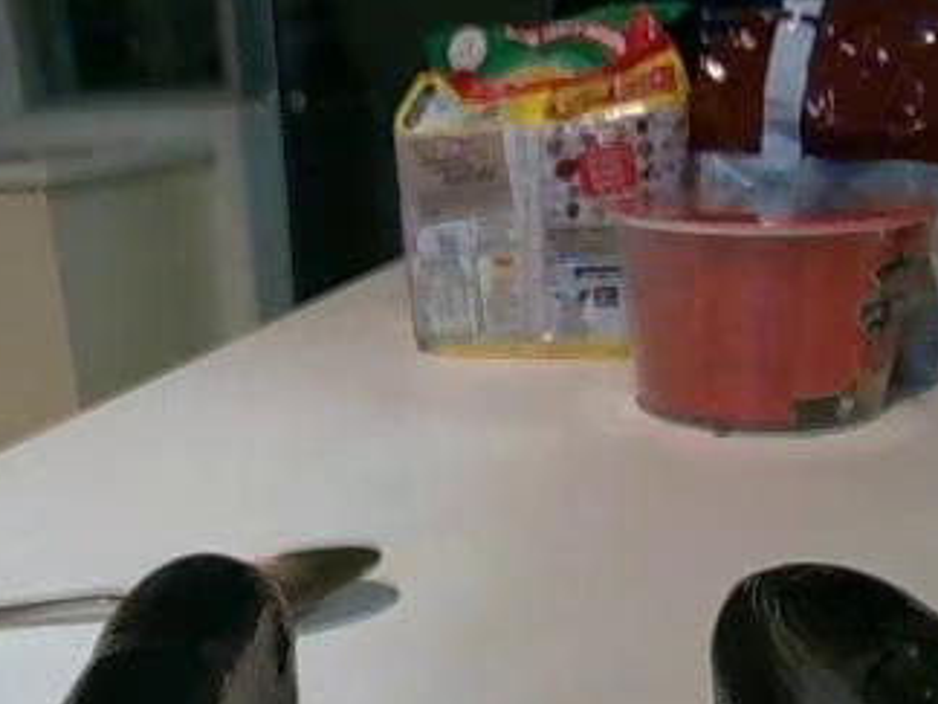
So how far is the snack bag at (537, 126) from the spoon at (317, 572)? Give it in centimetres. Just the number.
30.9

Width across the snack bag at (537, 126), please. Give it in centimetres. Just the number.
13.3

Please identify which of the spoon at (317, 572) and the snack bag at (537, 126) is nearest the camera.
spoon

